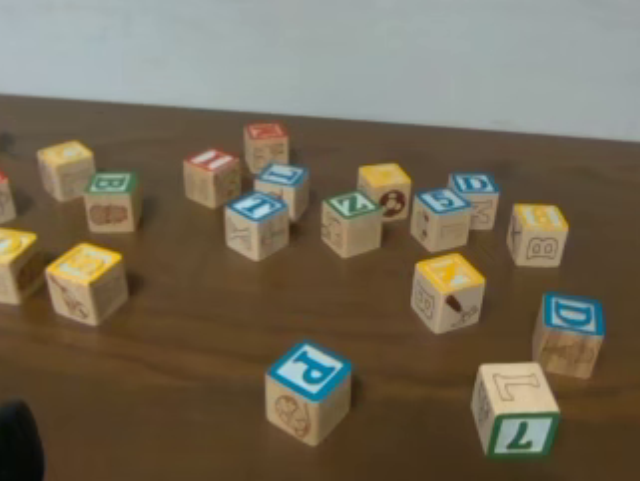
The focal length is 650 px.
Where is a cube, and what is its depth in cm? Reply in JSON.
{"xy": [312, 374], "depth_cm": 29.3}
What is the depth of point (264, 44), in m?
0.59
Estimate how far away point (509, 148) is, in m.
0.59
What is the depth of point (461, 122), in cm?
62.1
